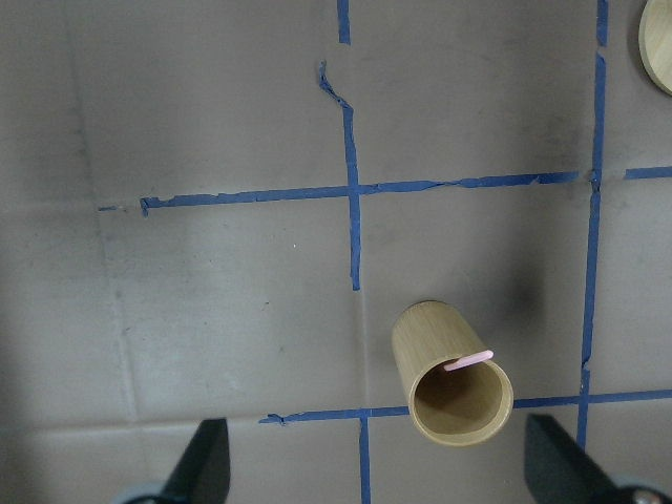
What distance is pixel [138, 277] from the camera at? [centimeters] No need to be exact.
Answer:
around 49 cm
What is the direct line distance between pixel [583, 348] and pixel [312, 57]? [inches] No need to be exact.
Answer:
around 16 in
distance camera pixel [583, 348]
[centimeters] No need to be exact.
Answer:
around 51 cm
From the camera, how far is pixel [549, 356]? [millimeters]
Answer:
around 509 mm
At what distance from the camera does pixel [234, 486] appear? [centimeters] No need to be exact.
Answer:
around 54 cm
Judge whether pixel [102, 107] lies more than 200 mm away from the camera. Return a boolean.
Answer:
true
